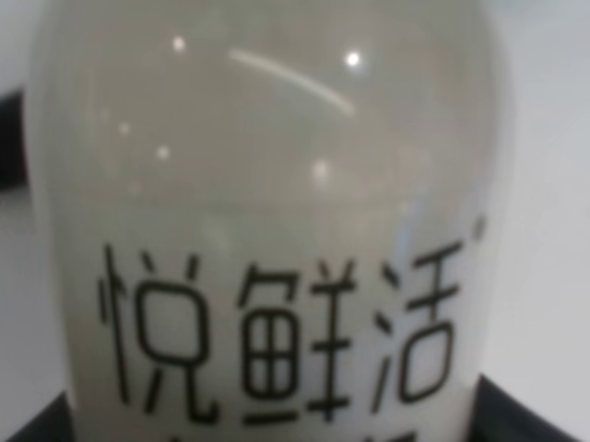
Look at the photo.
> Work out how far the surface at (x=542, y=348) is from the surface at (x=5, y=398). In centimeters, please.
25.3
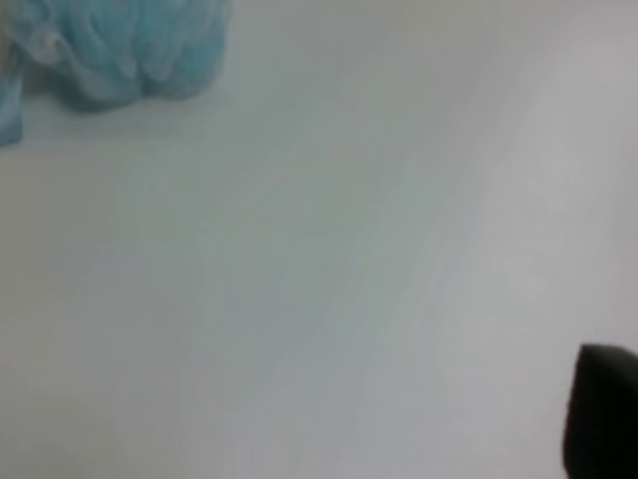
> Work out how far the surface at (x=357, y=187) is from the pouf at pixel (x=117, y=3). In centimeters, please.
15.4
